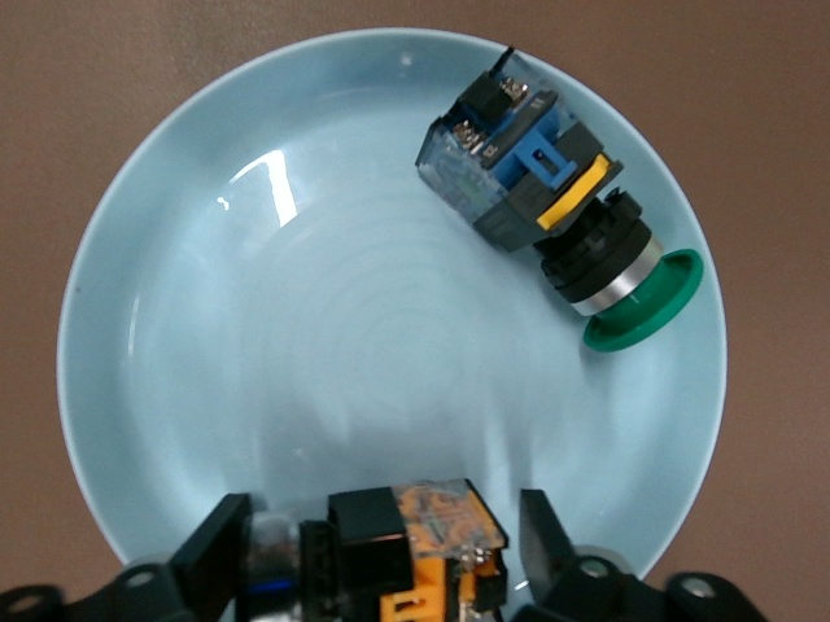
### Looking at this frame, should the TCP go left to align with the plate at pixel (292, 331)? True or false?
True.

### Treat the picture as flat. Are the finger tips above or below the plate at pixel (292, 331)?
Below.

